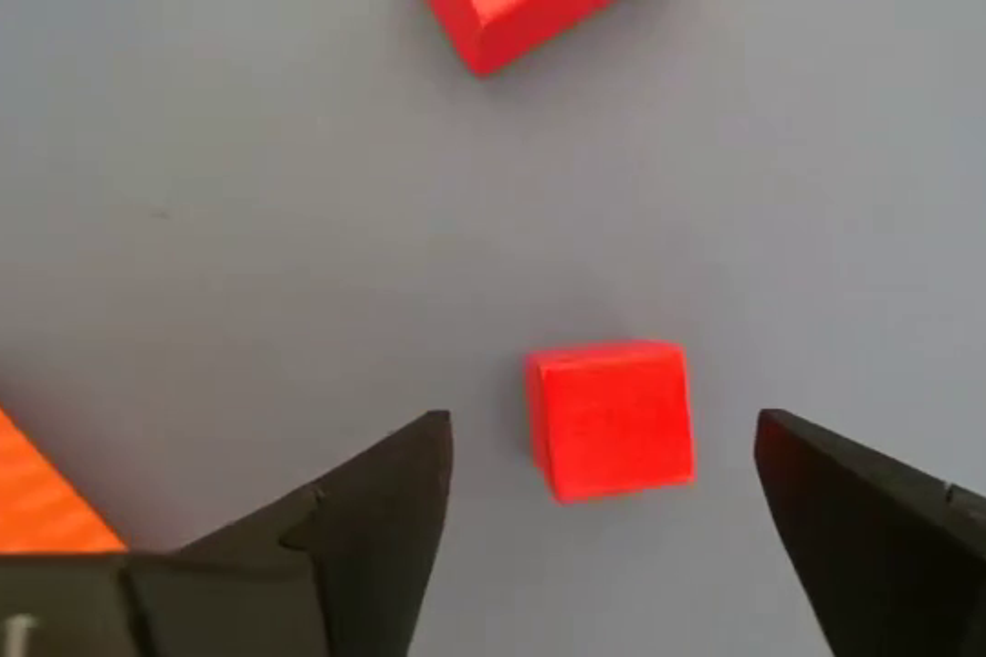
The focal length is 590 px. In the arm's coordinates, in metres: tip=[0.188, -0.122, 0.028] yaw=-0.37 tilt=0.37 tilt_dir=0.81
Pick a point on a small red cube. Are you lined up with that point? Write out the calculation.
Small red cube: pixel (607, 389)
Going straight down, the gripper lands at: (595, 428)
Offset right in the picture ≈ 0.002 m
Offset up in the picture ≈ 0.007 m
Picture right, in the arm's axes = (cos(yaw), sin(yaw)) = (cos(-0.37), sin(-0.37)) = (0.932, -0.362)
Picture up, in the arm's axes = (-sin(yaw), cos(yaw)) = (0.362, 0.932)
Move = offset right × picture right + offset up × picture up = 0.002 × (0.932, -0.362) + 0.007 × (0.362, 0.932) = (0.004, 0.006) m
New position = tip + move = (0.188, -0.122) + (0.004, 0.006) = (0.192, -0.116) m
Distance to move = √(0.004² + 0.006²) = 0.007 m
Lined up (within 0.02 m)? 0.007 < 0.02, so yes
